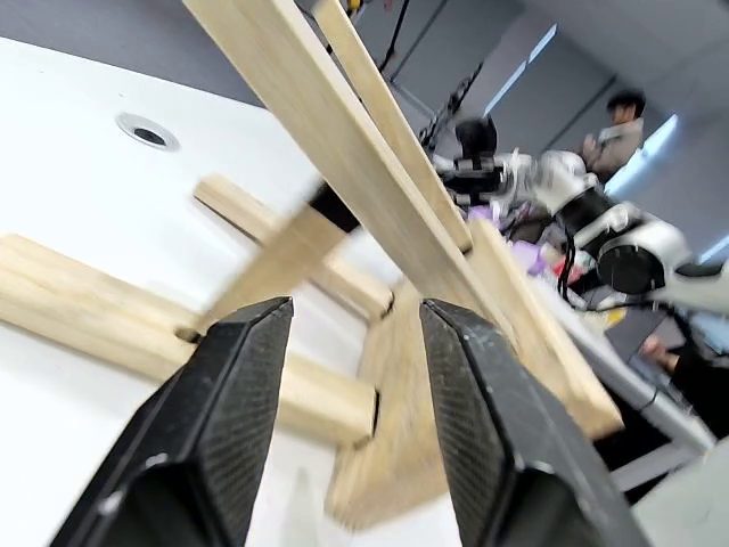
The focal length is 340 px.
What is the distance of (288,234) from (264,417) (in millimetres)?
88

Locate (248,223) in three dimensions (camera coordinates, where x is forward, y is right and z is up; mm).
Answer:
(338, -113, 66)

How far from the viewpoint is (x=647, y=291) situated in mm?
387

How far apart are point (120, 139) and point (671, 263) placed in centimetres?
59.3

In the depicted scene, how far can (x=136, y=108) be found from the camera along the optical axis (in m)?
0.400

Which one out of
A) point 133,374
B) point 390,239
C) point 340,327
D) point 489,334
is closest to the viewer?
point 489,334

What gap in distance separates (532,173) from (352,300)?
0.282m

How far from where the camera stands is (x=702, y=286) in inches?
14.21

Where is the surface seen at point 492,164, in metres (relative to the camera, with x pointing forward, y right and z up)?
(0.394, 0.146, 0.145)

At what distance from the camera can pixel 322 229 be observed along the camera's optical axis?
14.3cm

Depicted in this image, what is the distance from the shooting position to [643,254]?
0.387 metres

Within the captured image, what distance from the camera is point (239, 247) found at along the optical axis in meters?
0.325

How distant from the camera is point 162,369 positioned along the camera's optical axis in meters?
0.183

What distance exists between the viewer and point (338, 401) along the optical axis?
210 millimetres

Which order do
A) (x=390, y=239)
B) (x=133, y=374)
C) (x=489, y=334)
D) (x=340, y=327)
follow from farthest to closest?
(x=340, y=327) → (x=133, y=374) → (x=390, y=239) → (x=489, y=334)

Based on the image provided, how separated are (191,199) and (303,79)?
0.286 m

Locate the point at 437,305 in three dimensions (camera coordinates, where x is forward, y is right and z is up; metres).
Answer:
(0.090, 0.019, -0.004)

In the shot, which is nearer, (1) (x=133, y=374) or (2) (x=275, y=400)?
(2) (x=275, y=400)

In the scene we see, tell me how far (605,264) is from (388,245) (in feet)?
1.308

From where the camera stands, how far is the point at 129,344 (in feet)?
0.579

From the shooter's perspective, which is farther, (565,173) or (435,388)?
(565,173)

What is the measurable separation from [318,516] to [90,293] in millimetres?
167

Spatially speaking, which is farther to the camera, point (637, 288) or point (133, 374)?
point (637, 288)
